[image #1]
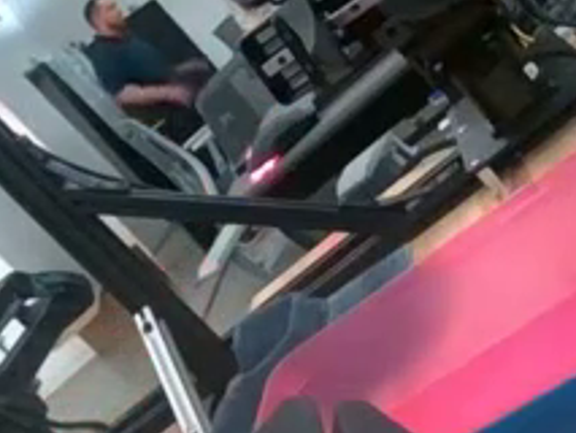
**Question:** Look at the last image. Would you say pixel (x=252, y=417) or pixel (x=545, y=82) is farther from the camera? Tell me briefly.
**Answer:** Looks like pixel (x=545, y=82).

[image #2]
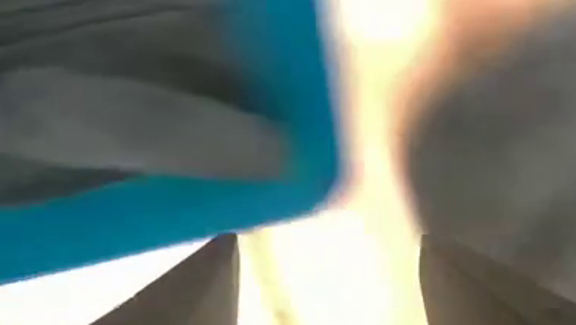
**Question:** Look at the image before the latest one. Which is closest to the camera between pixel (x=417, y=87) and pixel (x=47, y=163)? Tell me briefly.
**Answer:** Pixel (x=47, y=163) is closest.

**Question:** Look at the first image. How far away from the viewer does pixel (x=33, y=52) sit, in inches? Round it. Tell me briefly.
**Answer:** The camera is 198 inches from pixel (x=33, y=52).

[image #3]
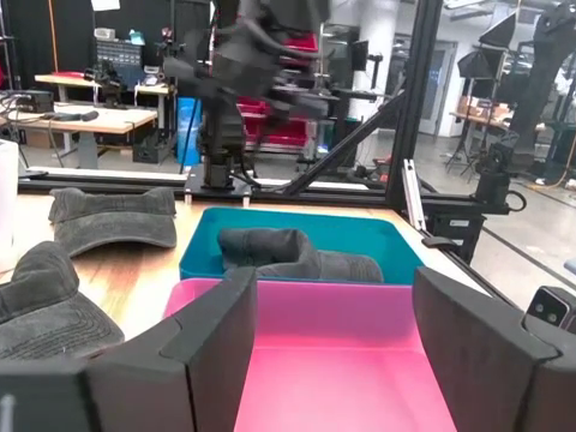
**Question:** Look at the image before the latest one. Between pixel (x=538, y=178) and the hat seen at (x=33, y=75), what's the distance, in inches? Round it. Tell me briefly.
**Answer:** It comes to 10 inches.

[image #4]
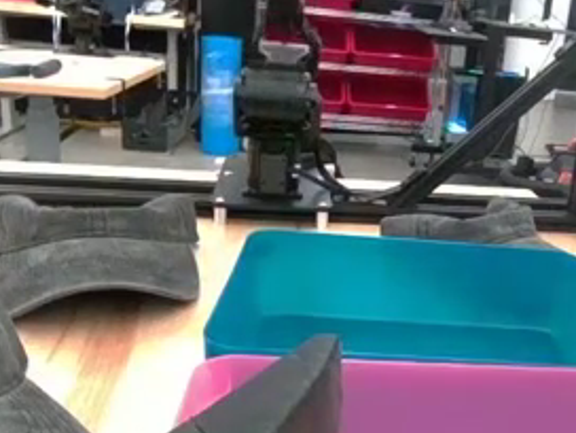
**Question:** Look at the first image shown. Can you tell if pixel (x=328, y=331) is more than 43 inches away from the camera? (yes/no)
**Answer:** no

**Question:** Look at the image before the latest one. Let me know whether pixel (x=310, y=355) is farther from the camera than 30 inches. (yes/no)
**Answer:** no

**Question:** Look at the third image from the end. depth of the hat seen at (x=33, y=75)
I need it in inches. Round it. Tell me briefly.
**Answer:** The depth is 9 inches.

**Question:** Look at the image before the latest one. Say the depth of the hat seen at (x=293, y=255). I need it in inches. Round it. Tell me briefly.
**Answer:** I'd say 16 inches.

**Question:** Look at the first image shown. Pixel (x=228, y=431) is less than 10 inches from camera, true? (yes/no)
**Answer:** no

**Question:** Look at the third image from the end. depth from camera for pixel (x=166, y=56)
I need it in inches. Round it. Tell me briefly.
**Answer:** 9 inches, roughly.

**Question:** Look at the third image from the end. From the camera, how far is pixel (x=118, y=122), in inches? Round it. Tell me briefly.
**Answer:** The camera is 9 inches from pixel (x=118, y=122).

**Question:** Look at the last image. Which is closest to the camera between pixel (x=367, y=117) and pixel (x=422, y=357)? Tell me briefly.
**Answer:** Pixel (x=422, y=357) is the nearer one.

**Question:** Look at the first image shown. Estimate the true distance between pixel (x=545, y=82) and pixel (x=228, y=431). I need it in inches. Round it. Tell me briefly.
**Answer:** approx 16 inches

